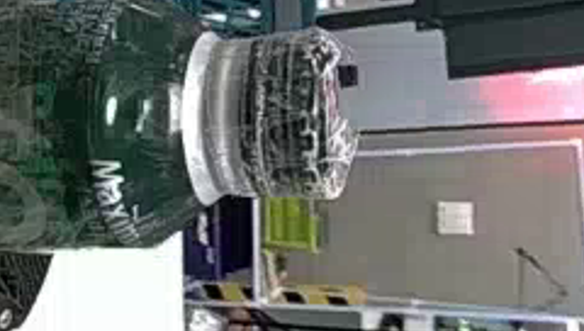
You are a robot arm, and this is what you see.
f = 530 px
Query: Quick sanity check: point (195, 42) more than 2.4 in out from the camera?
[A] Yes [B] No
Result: [A]
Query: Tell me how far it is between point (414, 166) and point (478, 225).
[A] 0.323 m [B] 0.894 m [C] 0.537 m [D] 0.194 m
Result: [A]
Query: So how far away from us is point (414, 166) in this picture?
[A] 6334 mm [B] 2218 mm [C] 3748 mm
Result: [B]
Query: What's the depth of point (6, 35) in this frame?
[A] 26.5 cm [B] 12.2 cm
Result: [B]
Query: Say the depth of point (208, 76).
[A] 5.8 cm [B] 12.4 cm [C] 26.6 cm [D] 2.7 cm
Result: [B]
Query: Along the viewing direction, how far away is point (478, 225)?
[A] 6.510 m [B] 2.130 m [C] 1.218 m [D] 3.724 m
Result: [B]
